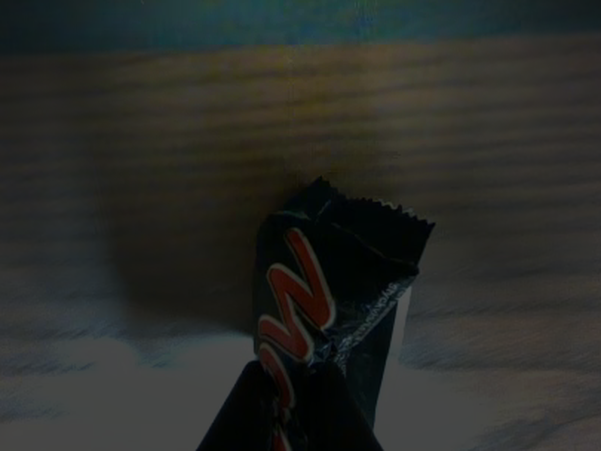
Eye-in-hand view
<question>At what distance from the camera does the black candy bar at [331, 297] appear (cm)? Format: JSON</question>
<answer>{"result_cm": 8.3}</answer>
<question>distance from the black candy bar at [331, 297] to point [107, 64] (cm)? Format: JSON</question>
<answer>{"result_cm": 6.1}</answer>
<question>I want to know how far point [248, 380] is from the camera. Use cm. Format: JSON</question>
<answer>{"result_cm": 8.5}</answer>
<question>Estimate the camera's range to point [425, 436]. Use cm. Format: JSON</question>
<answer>{"result_cm": 11.8}</answer>
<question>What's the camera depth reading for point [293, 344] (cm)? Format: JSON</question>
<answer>{"result_cm": 8.2}</answer>
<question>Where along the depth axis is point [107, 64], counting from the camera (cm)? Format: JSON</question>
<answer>{"result_cm": 9.1}</answer>
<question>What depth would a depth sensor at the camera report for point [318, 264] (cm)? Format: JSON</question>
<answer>{"result_cm": 8.6}</answer>
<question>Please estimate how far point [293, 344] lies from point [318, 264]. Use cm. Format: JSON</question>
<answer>{"result_cm": 1.5}</answer>
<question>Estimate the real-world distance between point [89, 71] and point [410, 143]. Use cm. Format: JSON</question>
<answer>{"result_cm": 6.5}</answer>
